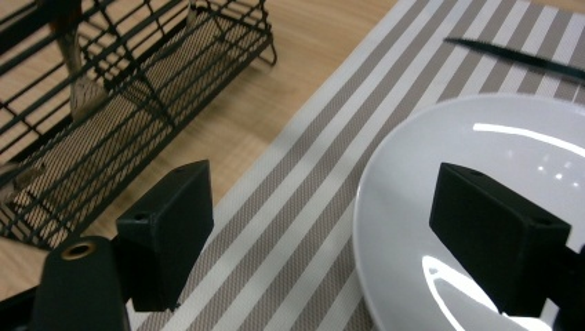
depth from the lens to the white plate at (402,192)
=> Somewhere near 18.5 centimeters.
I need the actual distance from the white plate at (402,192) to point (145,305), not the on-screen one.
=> Around 15.5 centimeters, point to point.
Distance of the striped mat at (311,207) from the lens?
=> 19.2 centimeters.
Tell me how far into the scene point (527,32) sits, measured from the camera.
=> The depth is 25.5 centimeters.
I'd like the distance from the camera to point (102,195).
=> 21.0 centimeters, roughly.
